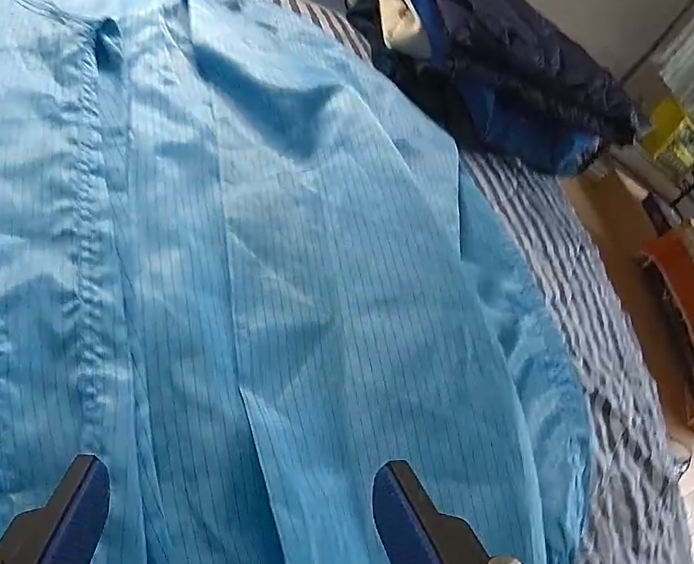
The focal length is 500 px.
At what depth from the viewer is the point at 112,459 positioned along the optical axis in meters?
0.169

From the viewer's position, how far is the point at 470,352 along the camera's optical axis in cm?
27.8

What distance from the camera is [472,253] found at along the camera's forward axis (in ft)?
1.274

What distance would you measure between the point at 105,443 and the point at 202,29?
364 mm

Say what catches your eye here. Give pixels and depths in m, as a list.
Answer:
- large light-blue coat (153, 231): 0.248 m

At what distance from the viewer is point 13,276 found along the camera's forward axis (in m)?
0.196

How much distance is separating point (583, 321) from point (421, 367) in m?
0.289

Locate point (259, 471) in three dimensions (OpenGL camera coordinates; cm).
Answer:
(-3.6, -8.1, -20.5)

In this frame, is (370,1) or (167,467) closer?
(167,467)

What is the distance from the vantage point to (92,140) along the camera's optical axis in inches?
10.45

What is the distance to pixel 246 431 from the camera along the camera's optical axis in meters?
0.212

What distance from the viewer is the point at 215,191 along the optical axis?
28.8 centimetres

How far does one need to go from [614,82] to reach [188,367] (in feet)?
1.929

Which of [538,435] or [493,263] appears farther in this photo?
[493,263]

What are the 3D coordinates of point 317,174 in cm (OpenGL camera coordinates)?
(-1.8, 7.3, -34.1)

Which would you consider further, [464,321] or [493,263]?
[493,263]

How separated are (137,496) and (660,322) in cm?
198.3

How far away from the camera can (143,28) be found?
13.90 inches
